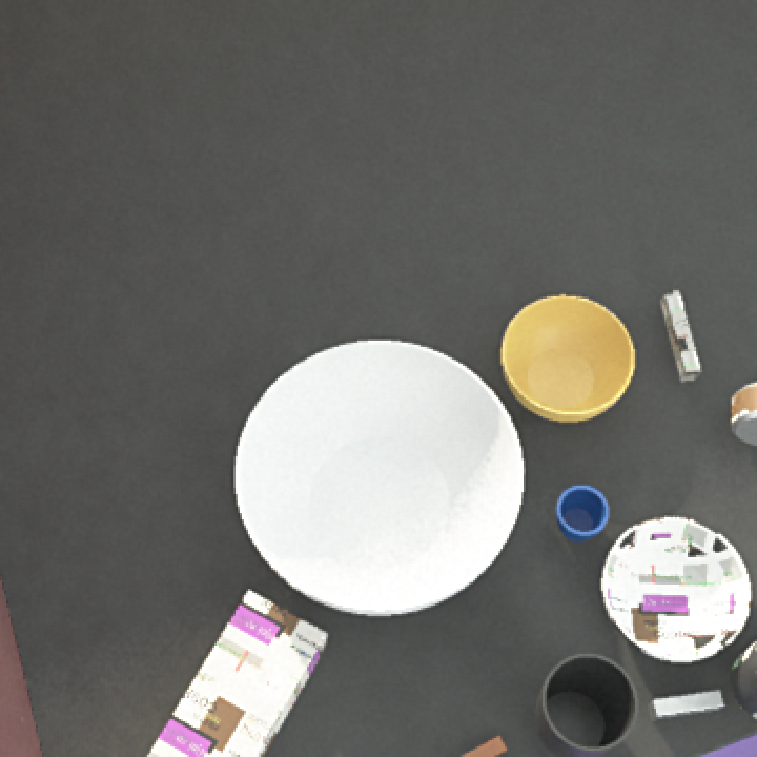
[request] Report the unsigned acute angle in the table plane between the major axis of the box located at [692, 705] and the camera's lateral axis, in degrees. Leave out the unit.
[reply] 8
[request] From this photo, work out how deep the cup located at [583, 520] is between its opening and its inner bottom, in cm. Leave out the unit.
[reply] 3.6
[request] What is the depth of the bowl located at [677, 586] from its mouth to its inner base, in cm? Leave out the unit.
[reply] 4.0
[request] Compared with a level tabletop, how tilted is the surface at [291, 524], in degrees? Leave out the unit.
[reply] 37
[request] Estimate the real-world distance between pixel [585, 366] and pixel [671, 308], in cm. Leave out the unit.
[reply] 10.4
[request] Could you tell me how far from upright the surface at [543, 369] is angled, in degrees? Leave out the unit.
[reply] 89
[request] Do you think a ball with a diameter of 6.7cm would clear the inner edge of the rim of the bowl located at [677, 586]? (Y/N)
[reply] Y
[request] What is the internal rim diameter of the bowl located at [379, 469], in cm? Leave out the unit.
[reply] 24.3
